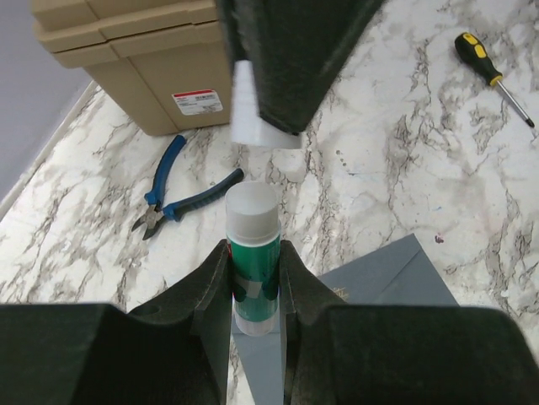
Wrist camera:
**Question:** What's the z-distance of the green glue stick from the camera (centimeters)?
**Answer:** 10.6cm

**Question:** I need the width of the white ribbed cap at pixel <251, 200>. (Unit: centimeters)
**Answer:** 1.6cm

**Question:** Compare the white ribbed cap at pixel <251, 200> with the envelope: which one is closer to the camera?
**Answer:** The white ribbed cap

